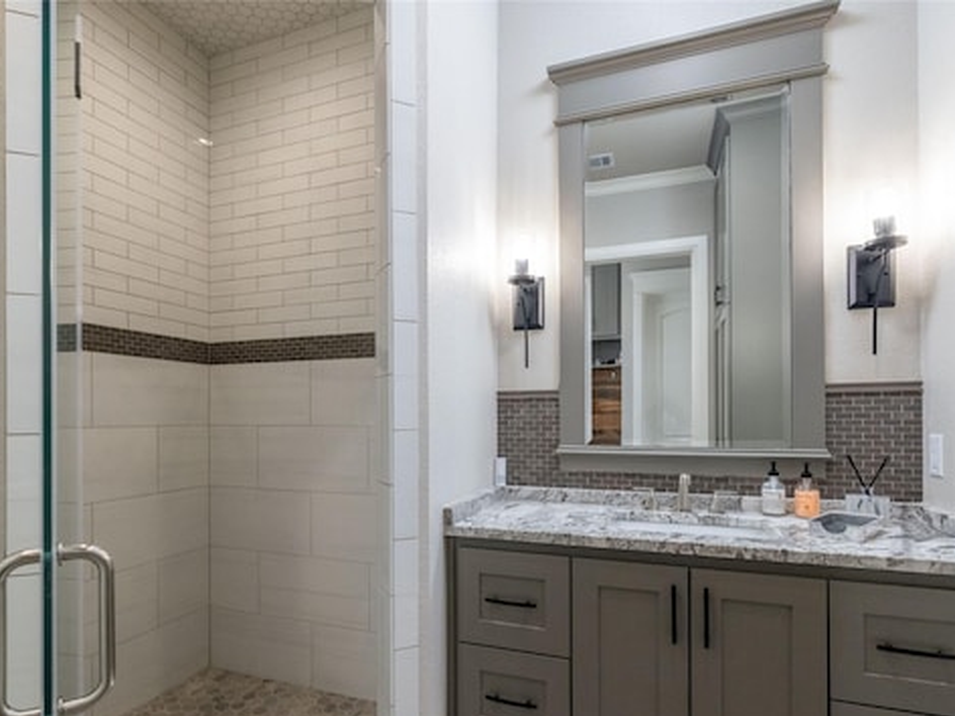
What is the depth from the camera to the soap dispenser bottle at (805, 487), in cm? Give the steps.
Edge pixels: (807, 462), (807, 519)
Actual span across the line of sight ≈ 19.5 cm
Span in pixels = 519 - 462 = 57 px
Focal length ≈ 550 px
Distance = focal length × actual span / span in pixels = 550 × 19.5 / 57 = 188.2 cm
